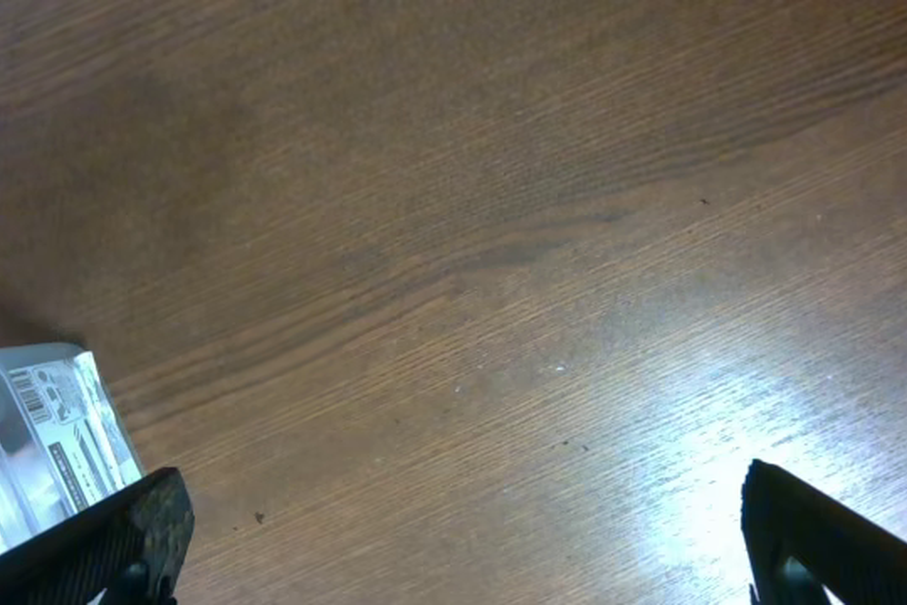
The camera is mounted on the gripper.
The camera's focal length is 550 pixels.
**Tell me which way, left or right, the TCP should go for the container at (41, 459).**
Left

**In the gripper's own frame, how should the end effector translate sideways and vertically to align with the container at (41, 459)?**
Left: 6.1 inches, then down: 2.7 inches

